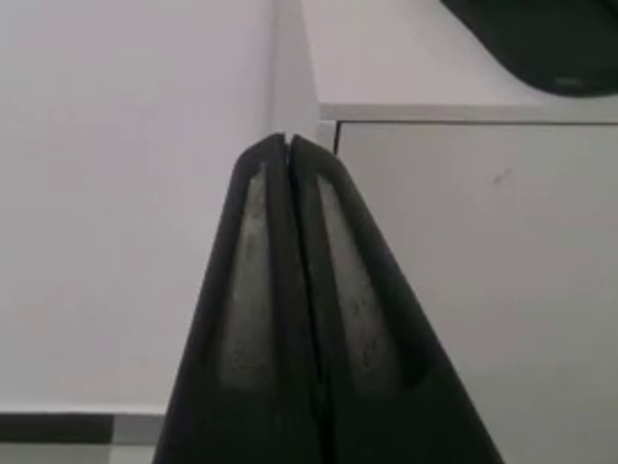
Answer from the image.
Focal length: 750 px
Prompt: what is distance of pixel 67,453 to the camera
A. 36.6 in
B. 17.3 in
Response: A. 36.6 in

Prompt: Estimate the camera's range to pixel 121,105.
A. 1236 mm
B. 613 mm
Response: B. 613 mm

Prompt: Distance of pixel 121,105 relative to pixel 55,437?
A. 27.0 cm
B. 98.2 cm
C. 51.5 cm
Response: C. 51.5 cm

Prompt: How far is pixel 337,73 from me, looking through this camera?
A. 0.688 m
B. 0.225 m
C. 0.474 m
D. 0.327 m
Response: D. 0.327 m

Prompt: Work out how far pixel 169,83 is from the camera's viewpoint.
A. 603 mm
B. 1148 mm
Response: A. 603 mm

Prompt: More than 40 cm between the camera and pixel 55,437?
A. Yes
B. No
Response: A. Yes

